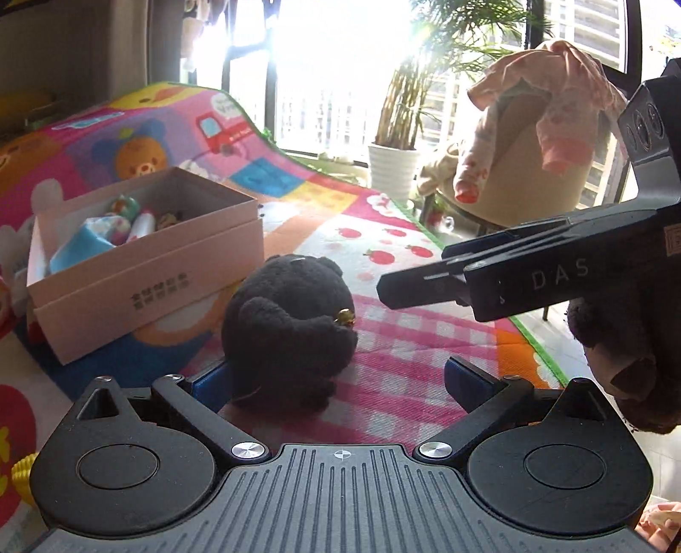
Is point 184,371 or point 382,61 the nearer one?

Point 184,371.

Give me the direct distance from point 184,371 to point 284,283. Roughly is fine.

95 millimetres.

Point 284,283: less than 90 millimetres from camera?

No.

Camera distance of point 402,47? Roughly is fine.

1321 millimetres.

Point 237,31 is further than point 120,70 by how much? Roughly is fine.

1746 millimetres.

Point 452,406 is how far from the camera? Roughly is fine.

169 millimetres.

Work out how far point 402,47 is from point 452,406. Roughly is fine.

1757 millimetres.

